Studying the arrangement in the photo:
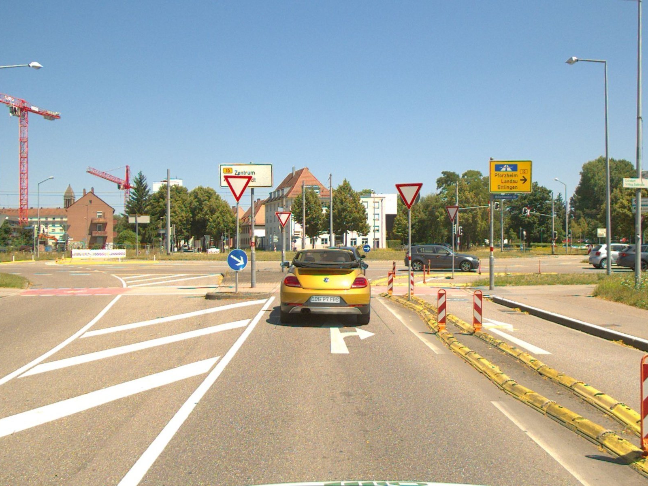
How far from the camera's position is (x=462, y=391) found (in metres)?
7.00

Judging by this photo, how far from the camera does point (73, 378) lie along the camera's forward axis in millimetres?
7868

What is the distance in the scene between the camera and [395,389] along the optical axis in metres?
7.13

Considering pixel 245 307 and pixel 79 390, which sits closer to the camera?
pixel 79 390

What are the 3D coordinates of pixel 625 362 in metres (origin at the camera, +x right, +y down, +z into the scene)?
(4.13, 1.56, 8.87)

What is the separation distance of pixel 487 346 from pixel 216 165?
14516 mm

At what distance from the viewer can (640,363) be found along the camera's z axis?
883cm

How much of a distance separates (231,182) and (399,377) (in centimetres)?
1200

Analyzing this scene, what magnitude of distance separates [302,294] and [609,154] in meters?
23.1

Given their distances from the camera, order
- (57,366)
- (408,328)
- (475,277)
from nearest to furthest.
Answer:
(57,366) < (408,328) < (475,277)

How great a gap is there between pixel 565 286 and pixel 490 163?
16.2 ft

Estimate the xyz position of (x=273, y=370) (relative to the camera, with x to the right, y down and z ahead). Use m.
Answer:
(-0.62, 1.51, 8.15)

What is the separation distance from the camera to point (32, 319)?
1499cm

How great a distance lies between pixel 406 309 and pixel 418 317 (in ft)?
5.74

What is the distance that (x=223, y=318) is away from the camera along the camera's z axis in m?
13.6

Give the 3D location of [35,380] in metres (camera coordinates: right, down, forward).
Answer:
(-3.38, 1.54, 7.78)

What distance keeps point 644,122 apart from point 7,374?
1709 cm

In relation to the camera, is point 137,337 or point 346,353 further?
point 137,337

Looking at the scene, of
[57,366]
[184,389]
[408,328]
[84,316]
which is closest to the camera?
[184,389]

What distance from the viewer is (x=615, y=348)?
10183 mm

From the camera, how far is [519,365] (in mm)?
8639

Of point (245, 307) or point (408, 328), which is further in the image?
point (245, 307)

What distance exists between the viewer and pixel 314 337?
11.0 m
